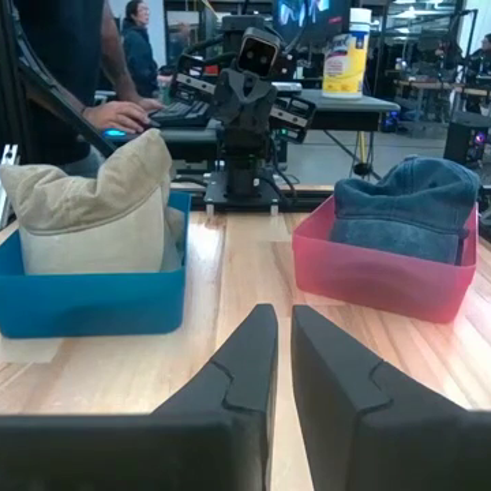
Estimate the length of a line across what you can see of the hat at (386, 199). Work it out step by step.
Physical size ≈ 15.7 cm
Edges: (334, 190), (468, 215)
Size in the image = √((468 - 334)² + (215 - 190)²) = 136 px
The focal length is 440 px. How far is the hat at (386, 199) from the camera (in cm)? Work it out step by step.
Depth = focal length · physical size / size in the image = 440 · 15.7 / 136 = 50.8 cm
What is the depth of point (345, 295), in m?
0.473
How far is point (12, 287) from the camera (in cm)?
37.5
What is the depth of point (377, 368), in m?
0.071
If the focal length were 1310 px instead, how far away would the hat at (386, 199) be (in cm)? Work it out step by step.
Depth = focal length · physical size / size in the image = 1310 · 15.7 / 136 = 151.2 cm
